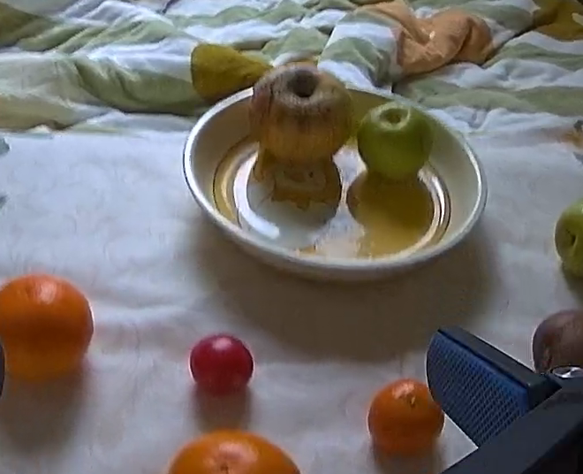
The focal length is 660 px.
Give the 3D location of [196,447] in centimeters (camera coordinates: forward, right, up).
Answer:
(26.4, -3.8, -8.8)

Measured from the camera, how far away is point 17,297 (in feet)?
1.012

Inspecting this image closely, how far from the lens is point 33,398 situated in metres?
0.314

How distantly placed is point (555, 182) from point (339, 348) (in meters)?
0.244

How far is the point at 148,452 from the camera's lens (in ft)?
0.988

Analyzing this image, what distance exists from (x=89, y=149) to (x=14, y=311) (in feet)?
0.658

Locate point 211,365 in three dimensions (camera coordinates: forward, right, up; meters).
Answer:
(0.318, -0.038, -0.063)

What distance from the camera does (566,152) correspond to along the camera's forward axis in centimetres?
52.4

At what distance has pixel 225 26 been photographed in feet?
3.434

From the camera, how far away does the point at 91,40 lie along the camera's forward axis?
93.7cm

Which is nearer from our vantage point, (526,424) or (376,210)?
(526,424)

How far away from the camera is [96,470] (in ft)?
0.951

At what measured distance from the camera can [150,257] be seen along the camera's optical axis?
1.299ft

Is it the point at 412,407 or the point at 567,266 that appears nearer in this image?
the point at 412,407

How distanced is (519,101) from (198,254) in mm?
709

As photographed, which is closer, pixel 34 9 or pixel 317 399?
pixel 317 399

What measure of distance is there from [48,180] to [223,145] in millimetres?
128
